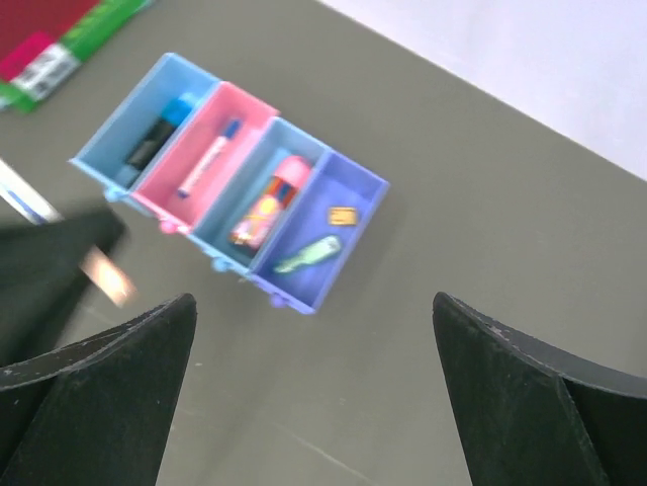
Along the line the hand is pointing, how far ahead of the fingertips does the pink-capped bottle @ (290, 176) lie? (in mm) Leave out the unit.
=> 280
How far away from the viewer does the green marker @ (317, 252) sit? (in mm) Leave out the unit.
=> 473
How far should the hand move laterally to line up with the pink-capped bottle @ (290, 176)? (in mm) Leave out the unit. Use signs: + is right.
=> -34
